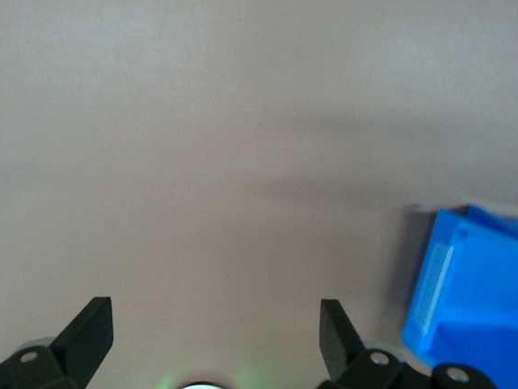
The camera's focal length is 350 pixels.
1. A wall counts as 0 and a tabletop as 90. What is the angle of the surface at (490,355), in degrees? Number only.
7
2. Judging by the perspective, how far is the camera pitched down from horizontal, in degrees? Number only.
72
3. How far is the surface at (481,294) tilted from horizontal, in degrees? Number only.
2
